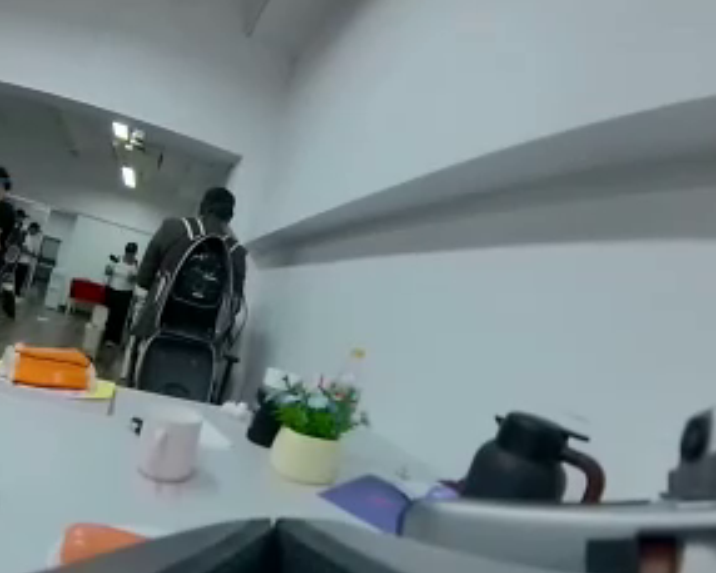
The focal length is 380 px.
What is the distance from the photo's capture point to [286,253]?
216.5 centimetres

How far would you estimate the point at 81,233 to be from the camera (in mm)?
3598

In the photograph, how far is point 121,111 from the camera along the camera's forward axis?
210.6cm

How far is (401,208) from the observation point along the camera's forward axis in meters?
1.304

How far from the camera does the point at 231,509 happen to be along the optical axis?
0.403 meters

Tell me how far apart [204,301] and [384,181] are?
90.0 centimetres

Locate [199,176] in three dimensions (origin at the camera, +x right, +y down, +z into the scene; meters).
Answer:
(-1.852, -1.378, 4.226)

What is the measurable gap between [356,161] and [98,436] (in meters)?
1.238

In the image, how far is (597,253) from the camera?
742mm

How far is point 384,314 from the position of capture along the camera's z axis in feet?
4.117

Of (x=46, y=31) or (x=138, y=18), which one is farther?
(x=138, y=18)

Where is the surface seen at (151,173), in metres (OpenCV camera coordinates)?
(-2.417, -1.438, 4.057)

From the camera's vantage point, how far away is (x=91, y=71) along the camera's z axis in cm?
198.7

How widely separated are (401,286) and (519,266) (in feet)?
1.359

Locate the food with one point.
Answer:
(98,544)

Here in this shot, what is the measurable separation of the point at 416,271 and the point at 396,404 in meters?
0.405

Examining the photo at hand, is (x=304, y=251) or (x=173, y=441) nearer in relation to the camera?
(x=173, y=441)

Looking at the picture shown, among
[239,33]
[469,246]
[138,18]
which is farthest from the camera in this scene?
[239,33]
